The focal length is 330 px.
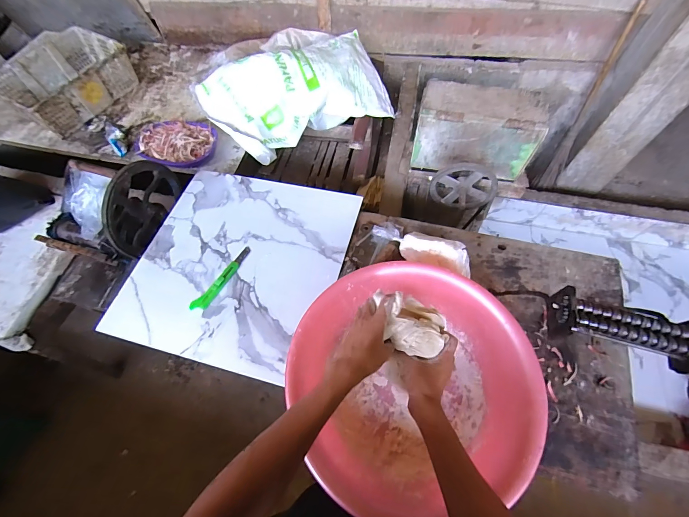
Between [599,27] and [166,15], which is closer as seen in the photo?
[599,27]

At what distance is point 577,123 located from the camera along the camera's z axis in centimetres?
165.1

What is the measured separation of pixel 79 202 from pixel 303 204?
583 millimetres

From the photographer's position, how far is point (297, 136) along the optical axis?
1.25m

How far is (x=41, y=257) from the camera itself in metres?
1.13

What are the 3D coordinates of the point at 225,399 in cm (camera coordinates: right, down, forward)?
(-53.4, 63.3, 146.4)

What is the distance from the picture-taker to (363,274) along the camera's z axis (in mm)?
641

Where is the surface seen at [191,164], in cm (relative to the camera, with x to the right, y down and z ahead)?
(-57.4, -35.2, 122.5)

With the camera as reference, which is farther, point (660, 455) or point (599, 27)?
point (599, 27)

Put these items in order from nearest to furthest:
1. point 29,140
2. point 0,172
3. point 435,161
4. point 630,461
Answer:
1. point 630,461
2. point 435,161
3. point 0,172
4. point 29,140

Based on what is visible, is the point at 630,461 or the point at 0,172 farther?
the point at 0,172

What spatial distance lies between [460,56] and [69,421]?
8.045 feet

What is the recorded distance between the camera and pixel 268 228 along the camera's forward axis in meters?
0.83

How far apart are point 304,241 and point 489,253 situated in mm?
446

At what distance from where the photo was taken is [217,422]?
1.45m

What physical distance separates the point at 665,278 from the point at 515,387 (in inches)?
68.82

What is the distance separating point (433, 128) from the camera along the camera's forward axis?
3.240 feet

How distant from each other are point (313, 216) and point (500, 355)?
1.729 feet

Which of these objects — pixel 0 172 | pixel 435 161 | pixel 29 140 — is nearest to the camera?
pixel 435 161

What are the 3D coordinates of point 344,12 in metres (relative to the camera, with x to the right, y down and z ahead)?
(-0.001, -1.122, 1.492)

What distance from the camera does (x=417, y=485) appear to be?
1.746ft

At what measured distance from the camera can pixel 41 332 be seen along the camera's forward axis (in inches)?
42.69

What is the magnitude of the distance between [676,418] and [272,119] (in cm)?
205.3
